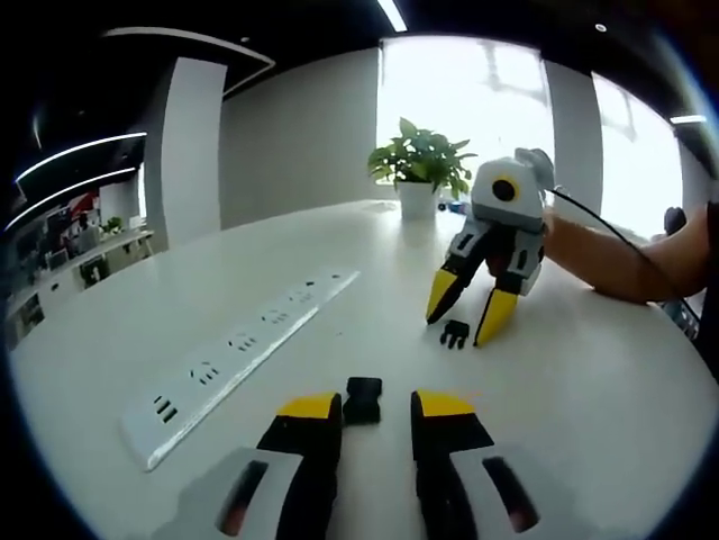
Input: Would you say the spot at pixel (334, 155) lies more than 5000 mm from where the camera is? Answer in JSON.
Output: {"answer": false}
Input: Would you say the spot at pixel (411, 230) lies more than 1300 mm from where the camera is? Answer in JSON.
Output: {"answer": false}
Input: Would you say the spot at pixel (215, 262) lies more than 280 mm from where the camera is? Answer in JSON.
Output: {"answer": true}
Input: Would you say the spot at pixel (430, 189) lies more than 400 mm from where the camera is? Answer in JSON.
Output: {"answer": true}
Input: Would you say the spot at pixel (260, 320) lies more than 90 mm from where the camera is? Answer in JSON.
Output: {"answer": true}
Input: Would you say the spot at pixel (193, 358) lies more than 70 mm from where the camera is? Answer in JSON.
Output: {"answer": true}
